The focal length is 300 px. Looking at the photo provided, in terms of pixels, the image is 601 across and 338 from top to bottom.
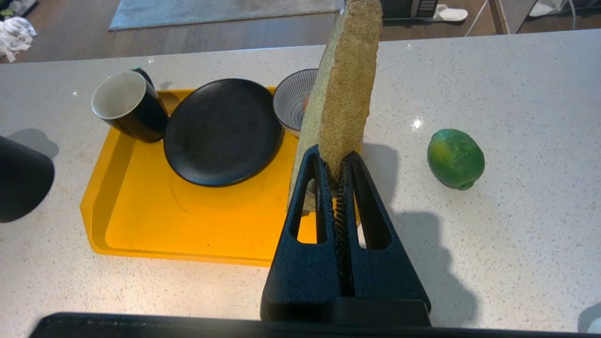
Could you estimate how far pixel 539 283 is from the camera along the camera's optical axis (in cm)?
36.4

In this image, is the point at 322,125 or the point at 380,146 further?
the point at 380,146

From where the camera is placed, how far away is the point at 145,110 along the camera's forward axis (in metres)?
0.461

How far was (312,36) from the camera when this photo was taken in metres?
1.717

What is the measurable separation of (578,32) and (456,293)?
0.487 meters

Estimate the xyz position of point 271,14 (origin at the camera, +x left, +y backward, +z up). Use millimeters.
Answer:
(186, -1833, 956)

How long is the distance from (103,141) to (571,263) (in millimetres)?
747

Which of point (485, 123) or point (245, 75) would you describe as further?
point (245, 75)

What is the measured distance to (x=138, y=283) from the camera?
436mm

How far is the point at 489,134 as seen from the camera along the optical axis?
44.9 centimetres

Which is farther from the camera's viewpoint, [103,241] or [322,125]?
[103,241]

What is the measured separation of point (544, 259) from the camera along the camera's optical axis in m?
0.373

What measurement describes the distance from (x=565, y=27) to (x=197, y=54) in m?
1.833

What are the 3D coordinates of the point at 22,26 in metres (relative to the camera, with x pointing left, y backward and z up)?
(2.000, -2.129, 1.028)

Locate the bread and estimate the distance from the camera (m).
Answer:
[345, 89], 0.117 m

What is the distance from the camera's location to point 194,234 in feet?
1.479

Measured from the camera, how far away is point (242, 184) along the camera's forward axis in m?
0.473

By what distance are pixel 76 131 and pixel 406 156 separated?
608 millimetres
